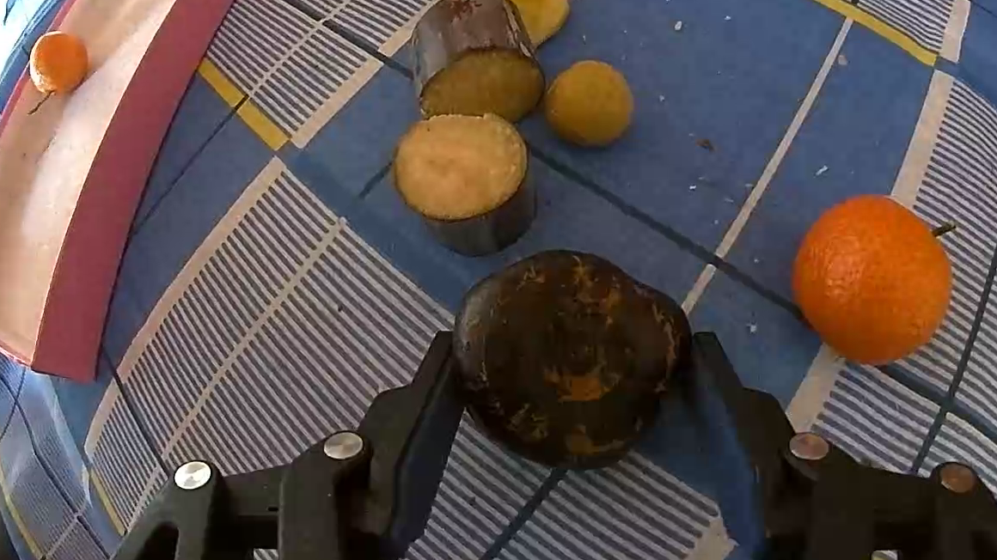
Operator: Measured from the camera's view, what's the offset of the small yellow-green ball at (588, 102) from the dark brown round fruit at (573, 360) in left/right, up/down and forward/back? Report lengths in mm. Count right and down and forward as positive. Return JSON.
Robot: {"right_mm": 4, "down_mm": -58, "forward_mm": 35}
Operator: Looking at this image, is the small yellow-green ball too wide for a gripper whose fingers open to 10 mm? Return JSON.
Robot: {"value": true}
